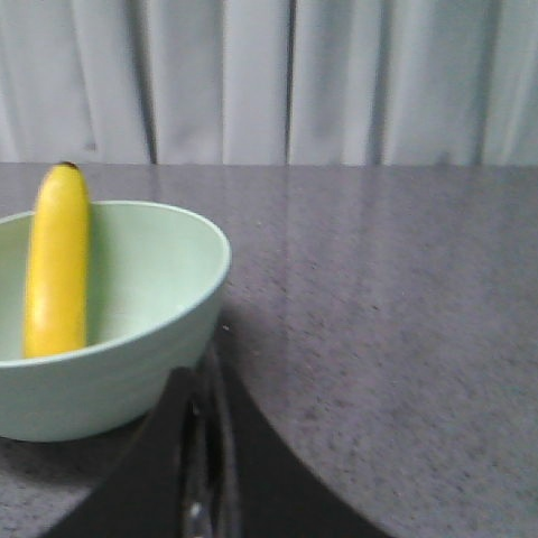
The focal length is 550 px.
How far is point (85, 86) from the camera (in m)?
0.791
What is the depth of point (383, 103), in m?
0.712
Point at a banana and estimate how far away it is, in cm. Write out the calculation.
Location: (57, 263)
Edges: (28, 259), (87, 261)
Size in the image = √((87 − 28)² + (261 − 259)²) = 59 px
Physical size ≈ 3.9 cm
Depth = focal length × physical size ÷ size in the image = 550 × 3.9 ÷ 59 = 36.4 cm
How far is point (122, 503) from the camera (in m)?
0.068
